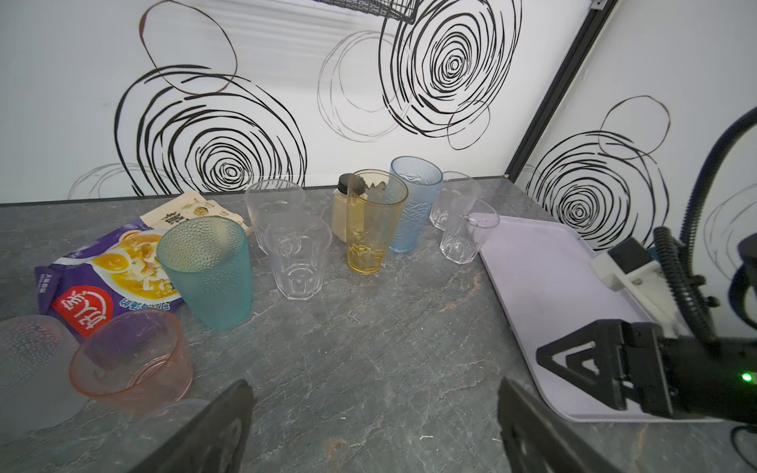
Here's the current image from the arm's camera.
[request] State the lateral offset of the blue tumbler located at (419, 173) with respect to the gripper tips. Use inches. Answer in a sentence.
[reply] To be in line with the blue tumbler located at (419, 173), the fingertips should slide 2.9 inches to the right.
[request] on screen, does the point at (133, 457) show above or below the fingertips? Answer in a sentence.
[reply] The point at (133, 457) appears below the fingertips in the photo.
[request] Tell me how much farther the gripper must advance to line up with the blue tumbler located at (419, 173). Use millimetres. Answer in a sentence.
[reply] Measured along the approach axis, the fingertips are short of the blue tumbler located at (419, 173) by 363 millimetres.
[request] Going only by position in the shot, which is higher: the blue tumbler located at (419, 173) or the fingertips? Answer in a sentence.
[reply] In the shot, the blue tumbler located at (419, 173) appears higher than the fingertips.
